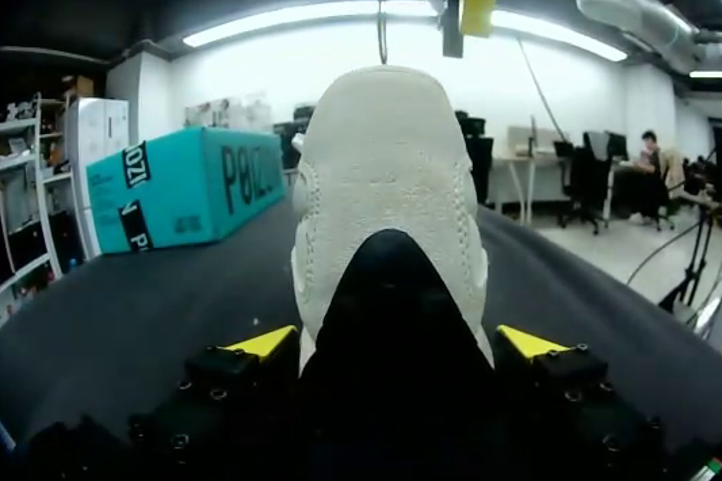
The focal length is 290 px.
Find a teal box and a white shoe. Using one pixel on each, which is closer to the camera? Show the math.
Teal box: at (178, 189), depth ≈ 29.6 cm
White shoe: at (386, 164), depth ≈ 8.2 cm
Depths: 8.2 < 29.6
Closer to the camera: white shoe
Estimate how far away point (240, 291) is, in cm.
20.0
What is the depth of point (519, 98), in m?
3.118
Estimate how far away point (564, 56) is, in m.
2.974
